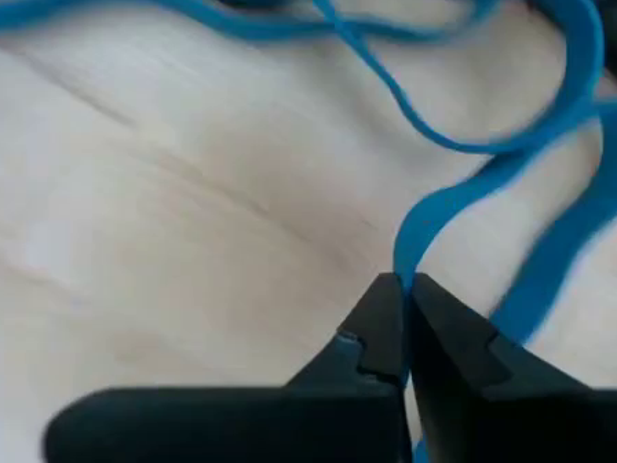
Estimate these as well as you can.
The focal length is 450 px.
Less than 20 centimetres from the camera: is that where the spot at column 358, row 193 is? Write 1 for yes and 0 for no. 1
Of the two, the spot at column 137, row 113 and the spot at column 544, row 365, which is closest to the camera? the spot at column 544, row 365
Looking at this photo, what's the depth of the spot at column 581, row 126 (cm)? about 15.0 centimetres
